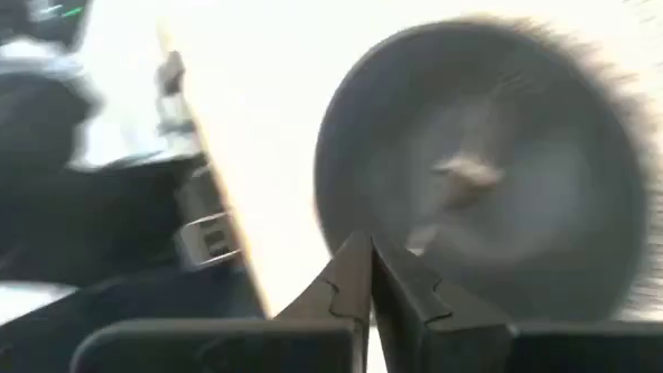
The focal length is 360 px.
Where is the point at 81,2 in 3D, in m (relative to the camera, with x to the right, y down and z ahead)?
(-0.402, -0.295, 0.579)

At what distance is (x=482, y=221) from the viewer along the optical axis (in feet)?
0.65

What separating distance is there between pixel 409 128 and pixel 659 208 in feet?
0.40

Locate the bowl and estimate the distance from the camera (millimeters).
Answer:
[482,171], 193 millimeters

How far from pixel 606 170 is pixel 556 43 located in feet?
0.22

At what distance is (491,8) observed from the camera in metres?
0.20

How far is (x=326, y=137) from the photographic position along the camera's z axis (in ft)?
0.63

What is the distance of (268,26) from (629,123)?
0.28 m

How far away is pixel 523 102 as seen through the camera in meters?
0.18

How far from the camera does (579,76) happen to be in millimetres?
173

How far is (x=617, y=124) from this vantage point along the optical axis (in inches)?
6.65

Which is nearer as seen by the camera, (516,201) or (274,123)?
(516,201)

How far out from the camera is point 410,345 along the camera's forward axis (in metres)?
0.07

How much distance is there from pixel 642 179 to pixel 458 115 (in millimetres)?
89

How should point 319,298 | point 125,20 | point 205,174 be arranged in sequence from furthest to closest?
point 125,20, point 205,174, point 319,298

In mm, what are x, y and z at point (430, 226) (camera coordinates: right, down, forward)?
(57, 23, 208)

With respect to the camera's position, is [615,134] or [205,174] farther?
[205,174]

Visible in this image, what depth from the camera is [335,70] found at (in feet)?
0.93
